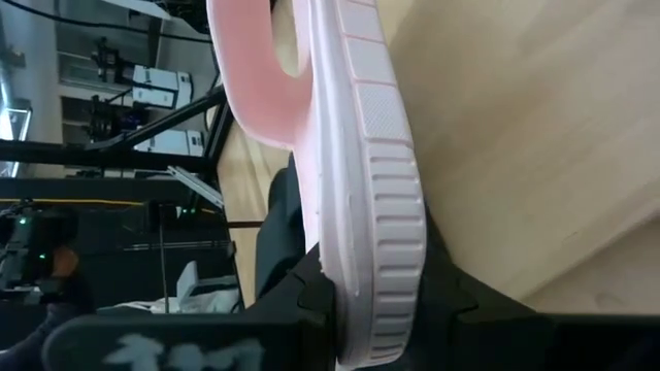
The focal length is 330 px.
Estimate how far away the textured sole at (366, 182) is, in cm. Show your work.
True size ≈ 2.3 cm
Edges: (319, 184), (419, 180)
Size in pixels = √((419 - 319)² + (184 - 180)²) = 100 px
Depth = focal length × true size / size in pixels = 330 × 2.3 / 100 = 7.6 cm
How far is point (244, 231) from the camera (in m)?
0.665
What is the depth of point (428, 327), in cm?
6.9
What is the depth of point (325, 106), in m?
0.081
